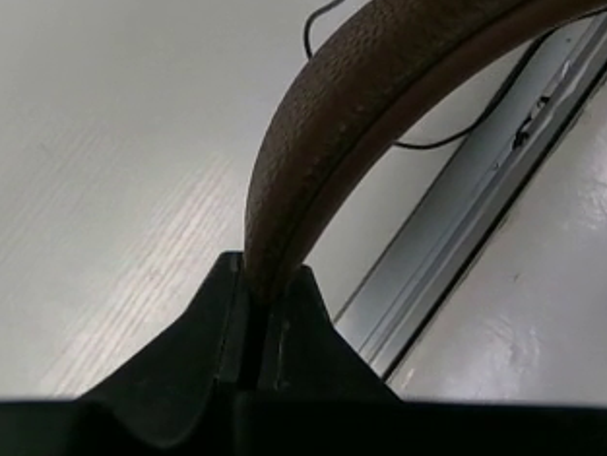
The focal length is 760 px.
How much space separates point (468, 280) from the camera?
16.35 inches

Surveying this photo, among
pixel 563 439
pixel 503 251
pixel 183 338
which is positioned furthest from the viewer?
pixel 503 251

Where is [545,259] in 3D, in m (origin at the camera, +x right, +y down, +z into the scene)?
(0.131, 0.016, 0.414)

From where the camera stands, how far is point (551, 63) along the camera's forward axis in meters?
0.42

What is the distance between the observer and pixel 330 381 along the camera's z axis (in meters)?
0.09

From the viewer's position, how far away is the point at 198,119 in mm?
418

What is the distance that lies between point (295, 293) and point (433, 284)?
0.31 m

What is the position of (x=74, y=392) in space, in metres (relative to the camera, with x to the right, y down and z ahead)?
(-0.126, 0.090, 0.422)

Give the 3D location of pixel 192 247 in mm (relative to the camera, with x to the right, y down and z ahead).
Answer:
(-61, 10, 420)

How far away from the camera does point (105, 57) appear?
0.42m

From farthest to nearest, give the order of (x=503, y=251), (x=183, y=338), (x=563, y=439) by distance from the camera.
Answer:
(x=503, y=251) > (x=183, y=338) > (x=563, y=439)

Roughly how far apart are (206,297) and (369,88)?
0.133ft

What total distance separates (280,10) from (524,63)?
139 mm

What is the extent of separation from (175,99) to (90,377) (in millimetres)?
159

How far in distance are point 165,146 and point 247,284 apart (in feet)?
1.01

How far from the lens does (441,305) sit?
0.42 m

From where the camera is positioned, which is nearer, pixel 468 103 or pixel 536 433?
pixel 536 433

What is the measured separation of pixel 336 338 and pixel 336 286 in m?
0.32

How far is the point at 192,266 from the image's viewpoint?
420mm

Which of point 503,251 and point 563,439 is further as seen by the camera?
point 503,251

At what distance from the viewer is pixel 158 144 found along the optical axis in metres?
0.42

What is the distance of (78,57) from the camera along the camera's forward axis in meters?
0.42
